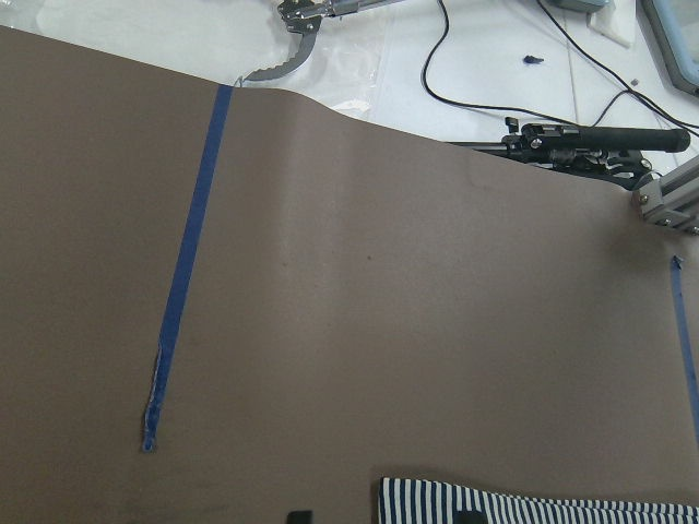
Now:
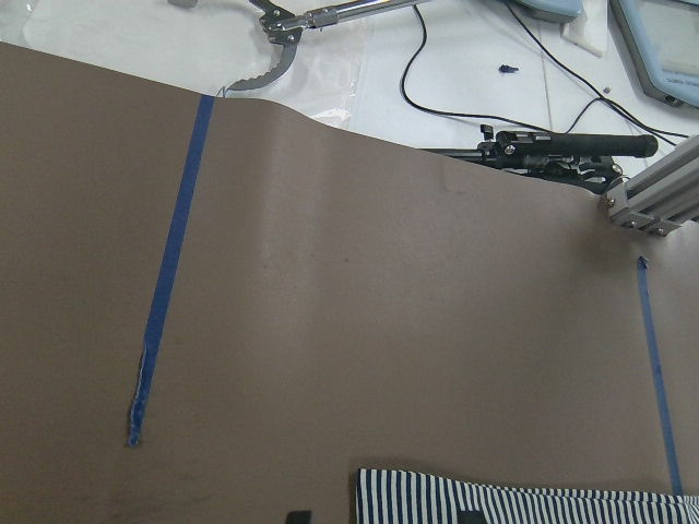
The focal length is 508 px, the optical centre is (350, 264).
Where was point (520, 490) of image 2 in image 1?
[549, 501]
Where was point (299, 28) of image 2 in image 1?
[318, 17]
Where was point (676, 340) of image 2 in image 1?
out of view
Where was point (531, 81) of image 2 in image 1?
[556, 72]
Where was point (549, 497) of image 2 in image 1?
[580, 509]
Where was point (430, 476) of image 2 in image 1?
[457, 486]
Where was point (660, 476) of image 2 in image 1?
[695, 487]
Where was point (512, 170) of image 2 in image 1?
[538, 165]
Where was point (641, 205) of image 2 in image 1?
[677, 203]
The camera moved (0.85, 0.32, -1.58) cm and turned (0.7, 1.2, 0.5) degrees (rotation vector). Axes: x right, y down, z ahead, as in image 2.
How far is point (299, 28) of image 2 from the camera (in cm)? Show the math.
In image 1: (318, 17)
Lens distortion: small
Corrected for the turn = (318, 17) rotated by (-0.7, -1.2, -0.5) degrees = (305, 25)
Shift in x = 305 − 299 = 6 px, too small to triangulate
Depth by eye ≈ 55.1 cm
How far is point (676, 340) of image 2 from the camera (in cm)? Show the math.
In image 1: out of view, so can't triangulate
Depth by eye ≈ 44.7 cm
